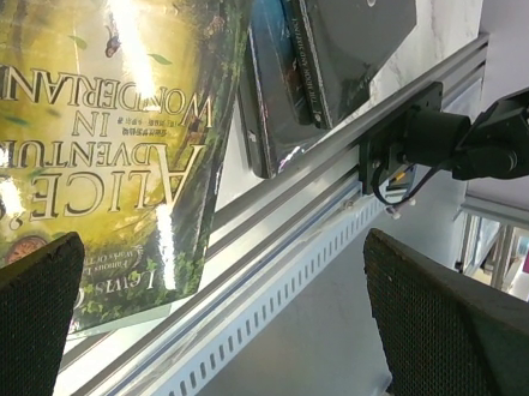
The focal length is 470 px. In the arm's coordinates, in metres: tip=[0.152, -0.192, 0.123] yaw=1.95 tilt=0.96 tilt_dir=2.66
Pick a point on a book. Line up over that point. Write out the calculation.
Book: at (67, 24)
Where the gripper would land: (99, 190)
Offset right in the picture ≈ -0.010 m
Offset up in the picture ≈ 0.065 m
Picture right, in the arm's axes = (cos(yaw), sin(yaw)) = (cos(1.95), sin(1.95)) = (-0.370, 0.929)
Picture up, in the arm's axes = (-sin(yaw), cos(yaw)) = (-0.929, -0.370)
Move = offset right × picture right + offset up × picture up = -0.010 × (-0.370, 0.929) + 0.065 × (-0.929, -0.370) = (-0.057, -0.033) m
Goal = tip + move = (0.152, -0.192) + (-0.057, -0.033) = (0.095, -0.225) m
Length of the move = √((-0.057)² + (-0.033)²) = 0.066 m
Lined up to begin with (within 0.02 m)? 0.066 ≥ 0.02, so no
